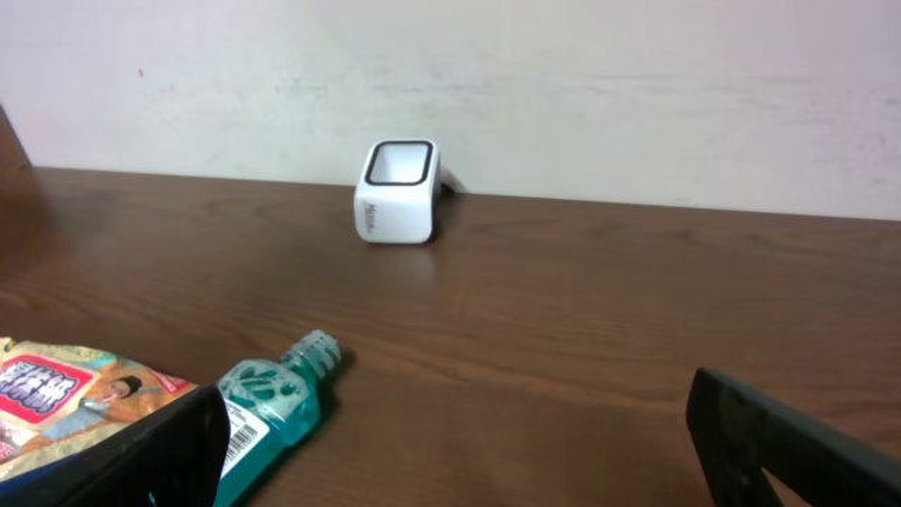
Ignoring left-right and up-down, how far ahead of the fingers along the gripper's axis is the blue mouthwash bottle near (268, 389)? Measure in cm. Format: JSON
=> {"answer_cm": 14.9}
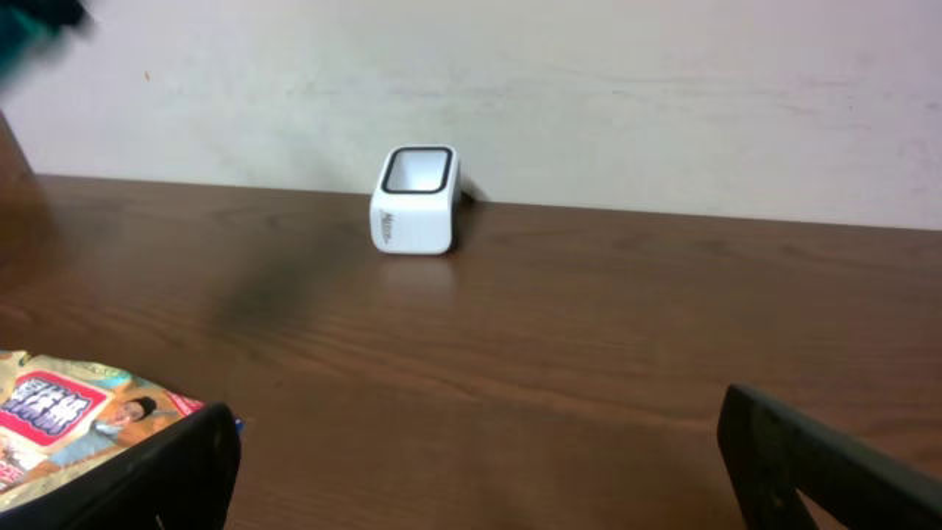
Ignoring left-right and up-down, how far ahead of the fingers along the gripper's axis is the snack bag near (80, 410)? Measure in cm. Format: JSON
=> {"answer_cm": 15.6}
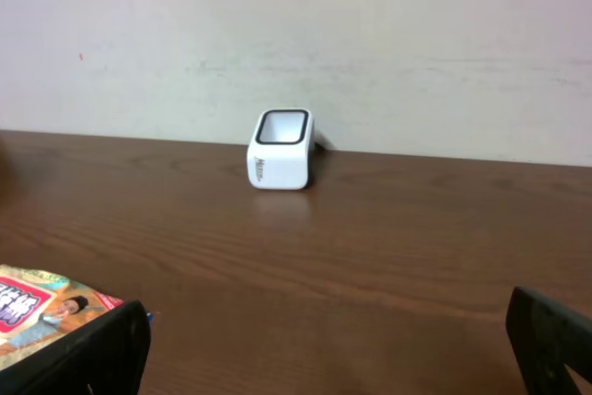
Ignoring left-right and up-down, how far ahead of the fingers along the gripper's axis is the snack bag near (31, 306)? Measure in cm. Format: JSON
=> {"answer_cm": 15.5}
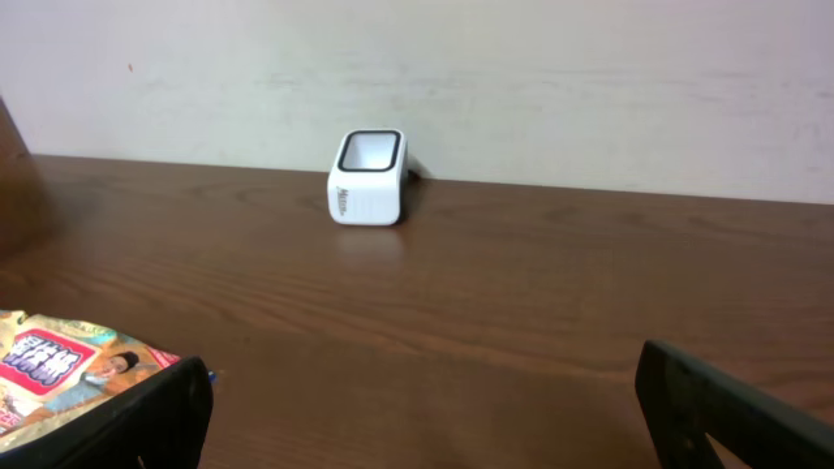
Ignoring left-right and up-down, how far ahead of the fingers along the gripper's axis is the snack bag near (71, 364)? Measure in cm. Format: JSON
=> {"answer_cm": 15.5}
